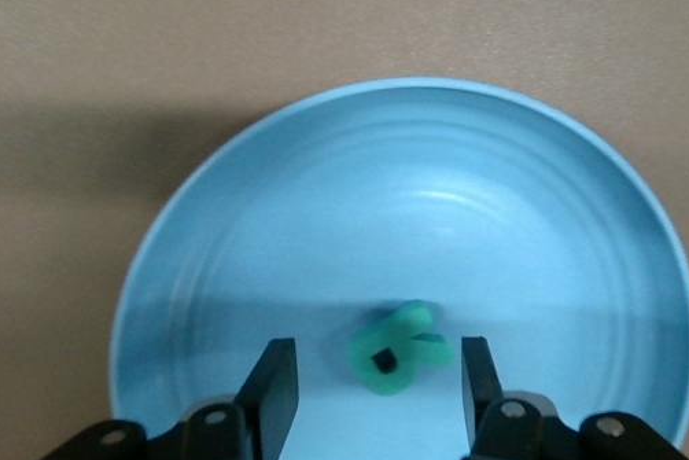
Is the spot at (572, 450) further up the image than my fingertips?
no
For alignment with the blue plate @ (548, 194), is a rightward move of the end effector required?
yes
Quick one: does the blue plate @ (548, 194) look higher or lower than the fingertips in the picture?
higher
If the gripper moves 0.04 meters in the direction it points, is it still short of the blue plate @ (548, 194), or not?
no
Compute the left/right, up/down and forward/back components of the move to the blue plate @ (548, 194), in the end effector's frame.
0.059 meters right, 0.048 meters up, 0.029 meters forward
